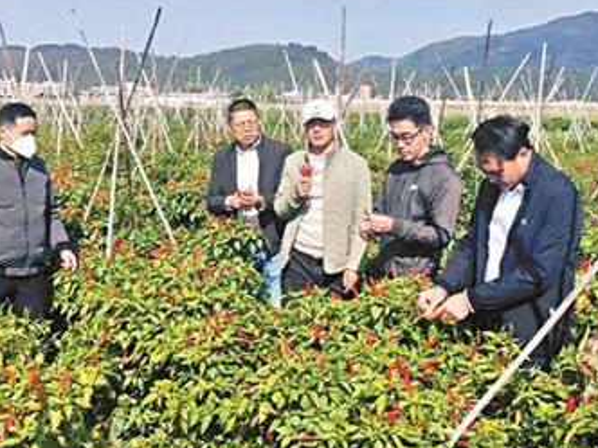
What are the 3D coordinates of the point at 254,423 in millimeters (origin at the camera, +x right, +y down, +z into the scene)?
(-182, 838, 3287)

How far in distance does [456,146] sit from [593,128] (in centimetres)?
2238

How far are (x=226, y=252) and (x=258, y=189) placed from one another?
0.55m

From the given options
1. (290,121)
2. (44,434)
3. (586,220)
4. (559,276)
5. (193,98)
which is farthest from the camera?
(290,121)

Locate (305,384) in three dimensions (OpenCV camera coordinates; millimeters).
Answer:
(28, 642, 3124)

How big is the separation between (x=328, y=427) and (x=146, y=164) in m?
8.20

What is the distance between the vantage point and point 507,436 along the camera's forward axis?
2.63 m

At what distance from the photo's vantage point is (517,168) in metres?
3.22

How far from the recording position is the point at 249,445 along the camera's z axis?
3489 millimetres

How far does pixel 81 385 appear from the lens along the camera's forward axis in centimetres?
320

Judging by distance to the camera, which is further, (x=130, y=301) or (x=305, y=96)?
(x=305, y=96)

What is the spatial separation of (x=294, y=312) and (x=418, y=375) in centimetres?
103

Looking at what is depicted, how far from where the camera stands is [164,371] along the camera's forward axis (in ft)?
14.3

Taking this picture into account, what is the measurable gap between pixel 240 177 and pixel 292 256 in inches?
33.7

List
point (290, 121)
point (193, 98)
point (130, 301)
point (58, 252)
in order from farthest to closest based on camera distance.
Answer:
1. point (290, 121)
2. point (193, 98)
3. point (58, 252)
4. point (130, 301)

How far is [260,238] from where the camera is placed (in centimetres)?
546

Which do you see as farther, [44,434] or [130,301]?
[130,301]

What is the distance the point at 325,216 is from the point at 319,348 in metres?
1.30

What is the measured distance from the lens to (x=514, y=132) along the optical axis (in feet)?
10.5

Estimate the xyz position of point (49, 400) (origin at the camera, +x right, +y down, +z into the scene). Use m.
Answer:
(-0.88, 0.62, 2.79)

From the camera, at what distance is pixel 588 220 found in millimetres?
7803

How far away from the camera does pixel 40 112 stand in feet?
114

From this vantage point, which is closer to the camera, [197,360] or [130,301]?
[197,360]
